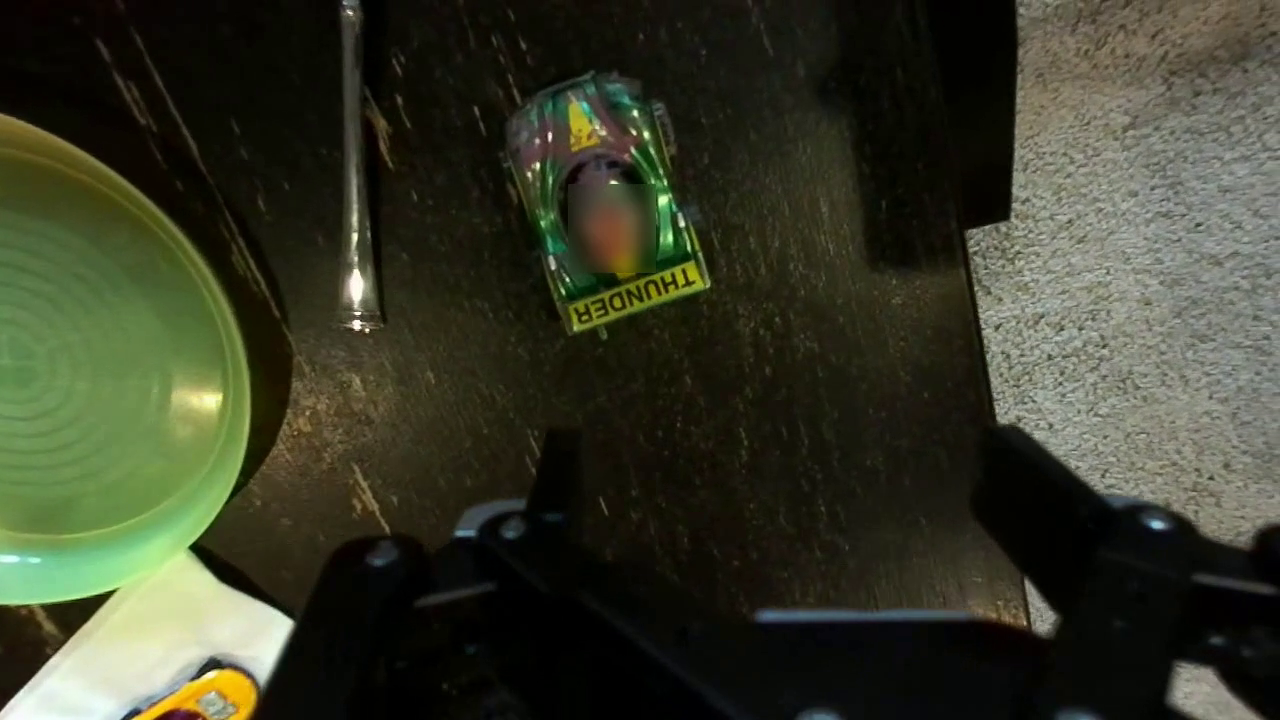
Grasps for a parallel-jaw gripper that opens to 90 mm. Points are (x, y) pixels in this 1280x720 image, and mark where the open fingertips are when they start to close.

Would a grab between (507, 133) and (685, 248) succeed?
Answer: No

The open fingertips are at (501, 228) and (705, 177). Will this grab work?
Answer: Yes

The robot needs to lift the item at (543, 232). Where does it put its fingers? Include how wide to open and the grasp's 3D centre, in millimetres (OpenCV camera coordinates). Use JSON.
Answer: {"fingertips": [[500, 226], [698, 159]], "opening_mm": 74, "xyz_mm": [-16, -61, 260]}

